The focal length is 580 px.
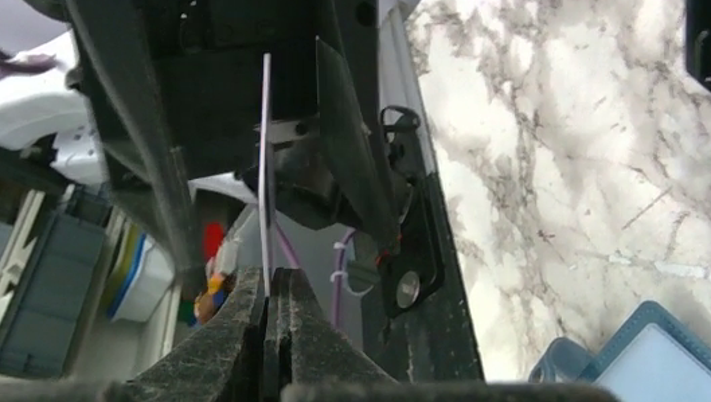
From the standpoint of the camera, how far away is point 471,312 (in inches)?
16.12

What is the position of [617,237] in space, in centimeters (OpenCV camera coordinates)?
(14.0, 2.0, 32.7)

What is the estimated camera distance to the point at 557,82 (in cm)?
40.9

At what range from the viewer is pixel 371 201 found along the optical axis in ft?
0.61

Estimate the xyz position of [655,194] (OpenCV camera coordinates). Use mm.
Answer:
(154, -3, 315)

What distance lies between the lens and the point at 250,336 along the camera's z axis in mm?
95

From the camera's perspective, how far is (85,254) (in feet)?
6.75

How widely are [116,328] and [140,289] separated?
0.21m

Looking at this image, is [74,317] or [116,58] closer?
[116,58]

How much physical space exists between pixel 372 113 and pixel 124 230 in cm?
230.9

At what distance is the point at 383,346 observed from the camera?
486 mm

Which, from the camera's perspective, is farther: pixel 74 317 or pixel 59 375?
pixel 74 317

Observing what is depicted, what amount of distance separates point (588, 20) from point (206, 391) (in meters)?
0.40

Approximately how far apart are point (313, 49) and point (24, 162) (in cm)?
39.2

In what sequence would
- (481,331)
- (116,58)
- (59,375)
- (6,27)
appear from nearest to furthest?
(116,58) → (481,331) → (6,27) → (59,375)

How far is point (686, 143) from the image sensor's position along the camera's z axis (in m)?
0.31

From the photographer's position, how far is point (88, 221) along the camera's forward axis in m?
2.23

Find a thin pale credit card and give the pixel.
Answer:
(265,187)
